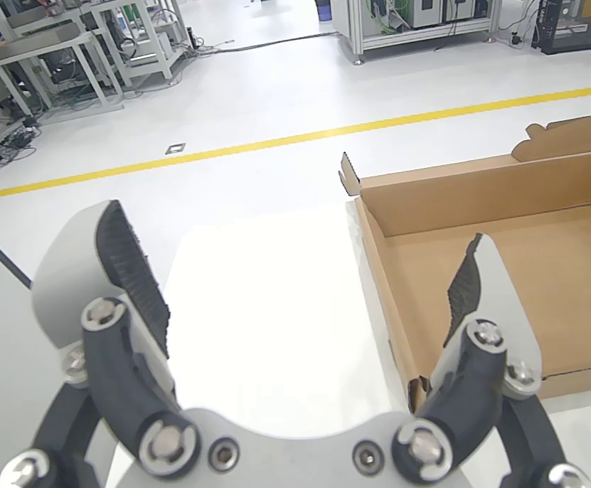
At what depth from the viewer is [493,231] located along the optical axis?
0.393 meters

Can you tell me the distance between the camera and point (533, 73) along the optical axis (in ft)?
7.036

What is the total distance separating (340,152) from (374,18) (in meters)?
1.664

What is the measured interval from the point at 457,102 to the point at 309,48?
182.7 centimetres

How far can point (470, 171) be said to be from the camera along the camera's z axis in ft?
1.264

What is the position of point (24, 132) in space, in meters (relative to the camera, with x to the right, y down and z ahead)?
(-2.379, -0.966, 2.814)

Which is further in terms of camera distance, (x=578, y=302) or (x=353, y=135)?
(x=353, y=135)

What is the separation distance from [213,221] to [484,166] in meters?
1.377

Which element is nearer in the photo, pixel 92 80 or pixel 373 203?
pixel 373 203

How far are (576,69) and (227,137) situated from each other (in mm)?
2386

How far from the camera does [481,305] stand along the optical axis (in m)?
0.090

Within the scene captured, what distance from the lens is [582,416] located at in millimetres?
248

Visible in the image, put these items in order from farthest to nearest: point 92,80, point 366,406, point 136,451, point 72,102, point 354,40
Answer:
point 72,102, point 92,80, point 354,40, point 366,406, point 136,451

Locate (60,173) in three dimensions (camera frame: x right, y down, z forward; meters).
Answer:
(-1.609, -0.473, 2.241)

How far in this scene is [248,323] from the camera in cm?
36.2

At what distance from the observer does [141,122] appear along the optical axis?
268.1 cm

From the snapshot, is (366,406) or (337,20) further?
(337,20)

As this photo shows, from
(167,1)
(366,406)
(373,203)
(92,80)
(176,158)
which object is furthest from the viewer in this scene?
(167,1)

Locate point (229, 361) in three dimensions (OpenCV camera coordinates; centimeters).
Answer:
(-6.4, 11.3, 33.5)

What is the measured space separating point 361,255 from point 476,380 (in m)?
0.333

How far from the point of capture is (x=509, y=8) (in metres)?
2.732

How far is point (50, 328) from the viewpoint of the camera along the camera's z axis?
0.082 m

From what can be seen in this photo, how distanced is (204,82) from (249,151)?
1.554 m
